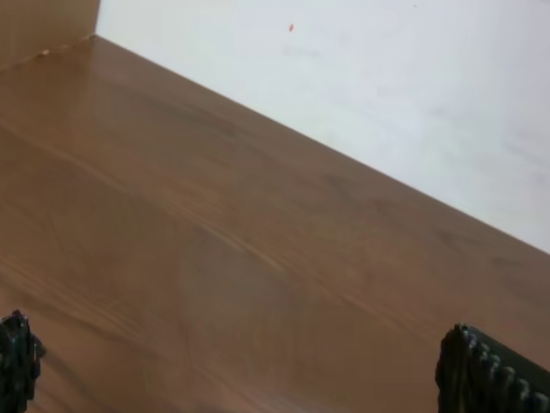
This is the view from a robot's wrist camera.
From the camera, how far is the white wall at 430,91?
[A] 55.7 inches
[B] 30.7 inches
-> B
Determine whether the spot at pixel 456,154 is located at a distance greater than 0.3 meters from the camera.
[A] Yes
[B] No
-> A
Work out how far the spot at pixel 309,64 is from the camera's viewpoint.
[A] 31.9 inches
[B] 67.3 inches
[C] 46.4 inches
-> A
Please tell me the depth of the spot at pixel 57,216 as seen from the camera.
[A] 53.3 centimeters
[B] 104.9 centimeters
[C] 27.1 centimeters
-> A
